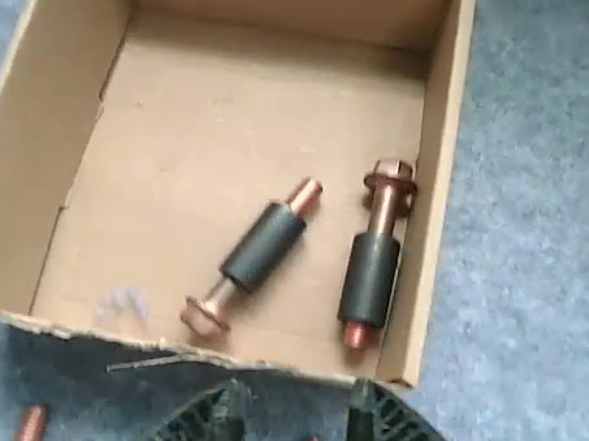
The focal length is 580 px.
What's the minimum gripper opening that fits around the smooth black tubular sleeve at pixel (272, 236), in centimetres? Something like 1.6 cm.
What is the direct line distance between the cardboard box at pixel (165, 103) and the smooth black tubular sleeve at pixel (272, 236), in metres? roughly 0.083 m
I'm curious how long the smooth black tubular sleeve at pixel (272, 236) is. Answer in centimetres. Looks like 3.4 cm.
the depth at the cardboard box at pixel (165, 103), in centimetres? I'd say 24.9 cm.
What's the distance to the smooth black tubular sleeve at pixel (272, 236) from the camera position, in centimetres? Depth: 21.4 cm.
